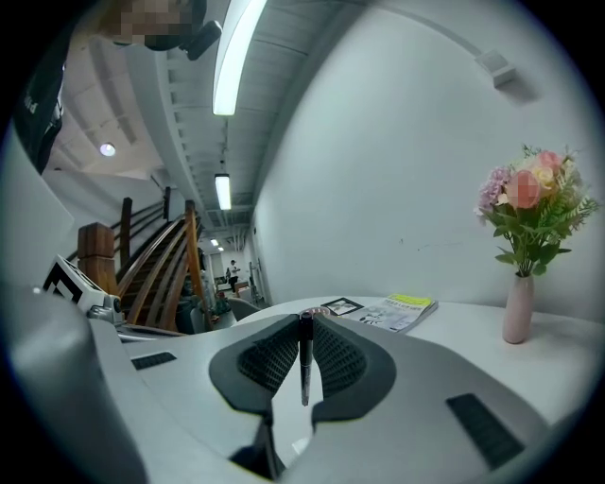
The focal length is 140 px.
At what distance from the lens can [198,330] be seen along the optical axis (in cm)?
163.6

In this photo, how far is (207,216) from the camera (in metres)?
3.40

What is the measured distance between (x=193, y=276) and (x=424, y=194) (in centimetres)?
320.9

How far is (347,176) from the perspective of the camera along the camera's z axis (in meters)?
0.64

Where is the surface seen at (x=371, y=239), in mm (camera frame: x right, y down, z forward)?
(285, -18, 577)

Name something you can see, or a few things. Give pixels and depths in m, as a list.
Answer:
- black marker (305, 357): 0.107 m

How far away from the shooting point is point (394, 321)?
1.045 feet

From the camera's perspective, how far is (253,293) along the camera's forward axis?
424.5 centimetres

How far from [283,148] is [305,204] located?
755 mm

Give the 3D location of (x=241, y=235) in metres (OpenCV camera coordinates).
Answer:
(-1.876, -0.239, 4.066)

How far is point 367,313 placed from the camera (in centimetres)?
41.6

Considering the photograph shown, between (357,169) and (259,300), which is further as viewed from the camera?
(259,300)

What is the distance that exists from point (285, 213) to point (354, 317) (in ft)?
3.90

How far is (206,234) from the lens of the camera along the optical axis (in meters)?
3.70

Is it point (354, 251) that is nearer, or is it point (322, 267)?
point (354, 251)

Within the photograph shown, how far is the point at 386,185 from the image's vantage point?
1.550ft

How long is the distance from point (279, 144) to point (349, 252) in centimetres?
139.9

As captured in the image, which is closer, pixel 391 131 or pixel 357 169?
pixel 391 131
